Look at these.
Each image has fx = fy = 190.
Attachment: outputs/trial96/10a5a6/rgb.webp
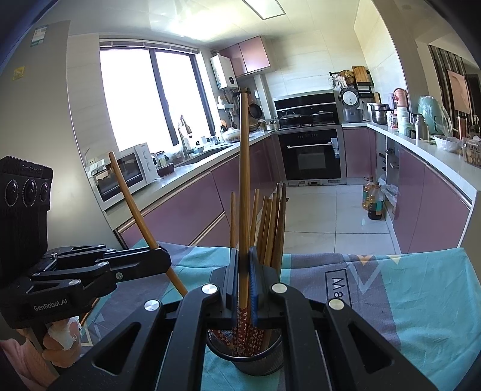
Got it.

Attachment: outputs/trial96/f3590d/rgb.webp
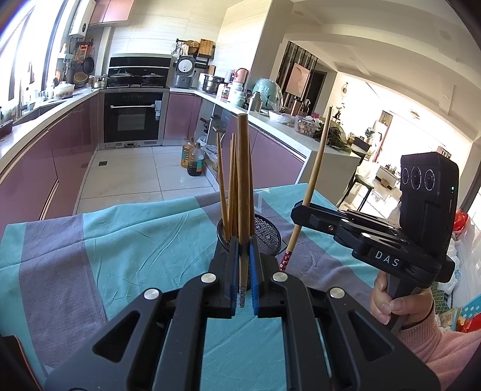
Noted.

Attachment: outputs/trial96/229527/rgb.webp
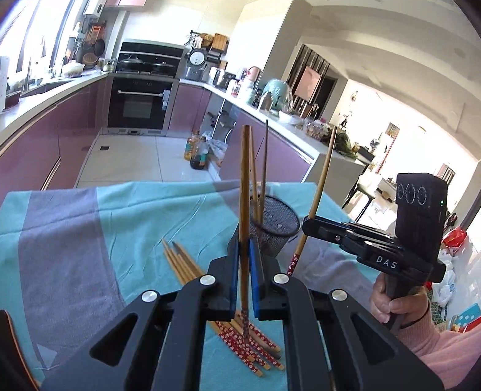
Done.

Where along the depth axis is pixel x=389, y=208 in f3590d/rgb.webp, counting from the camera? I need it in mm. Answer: 3128 mm.
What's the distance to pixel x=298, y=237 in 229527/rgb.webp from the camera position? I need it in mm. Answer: 379 mm.
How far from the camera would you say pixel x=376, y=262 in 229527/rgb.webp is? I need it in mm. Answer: 116 mm.
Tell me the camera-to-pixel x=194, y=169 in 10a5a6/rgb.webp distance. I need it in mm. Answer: 1042 mm.
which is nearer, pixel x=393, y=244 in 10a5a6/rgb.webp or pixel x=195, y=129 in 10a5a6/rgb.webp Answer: Pixel x=393, y=244 in 10a5a6/rgb.webp.
